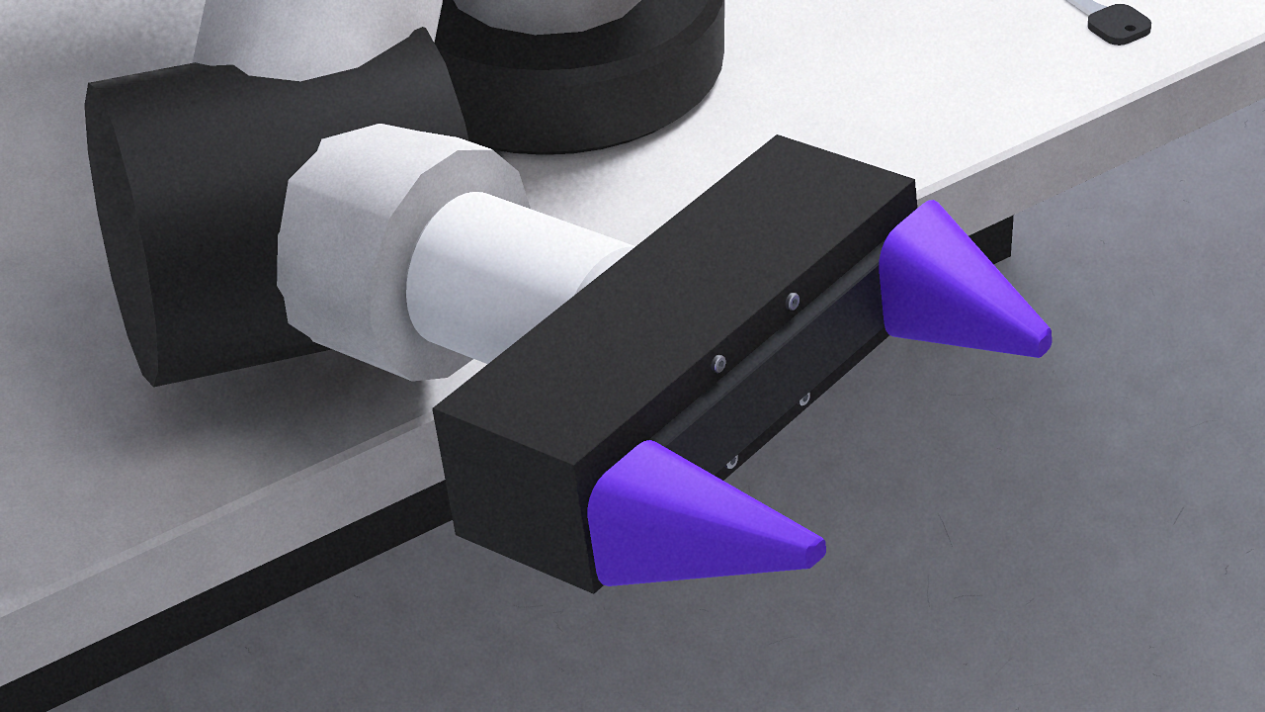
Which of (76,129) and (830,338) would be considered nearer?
(830,338)

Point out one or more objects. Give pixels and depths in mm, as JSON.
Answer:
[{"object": "key", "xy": [1115, 22], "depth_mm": 1339}]

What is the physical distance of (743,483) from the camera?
7.715 ft

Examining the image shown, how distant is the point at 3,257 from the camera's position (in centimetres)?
123.8

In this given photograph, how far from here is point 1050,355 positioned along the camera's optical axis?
2.451 metres

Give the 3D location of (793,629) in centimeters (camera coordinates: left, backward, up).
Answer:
(-9.7, -224.4, -16.5)

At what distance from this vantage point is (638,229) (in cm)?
124.8

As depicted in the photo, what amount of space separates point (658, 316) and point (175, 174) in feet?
0.523

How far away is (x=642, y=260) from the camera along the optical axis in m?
1.059

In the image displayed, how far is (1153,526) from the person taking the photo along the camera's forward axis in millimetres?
2316

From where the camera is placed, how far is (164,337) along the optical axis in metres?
1.106

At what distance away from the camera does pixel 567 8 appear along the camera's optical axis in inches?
50.11

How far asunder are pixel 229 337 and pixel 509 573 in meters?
1.179

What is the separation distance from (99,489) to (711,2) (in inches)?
11.55

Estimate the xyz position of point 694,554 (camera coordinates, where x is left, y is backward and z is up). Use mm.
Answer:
(-16, -985, -52)

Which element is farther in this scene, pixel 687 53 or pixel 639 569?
pixel 687 53

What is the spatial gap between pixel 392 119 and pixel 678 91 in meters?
0.194

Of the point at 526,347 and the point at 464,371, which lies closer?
the point at 526,347
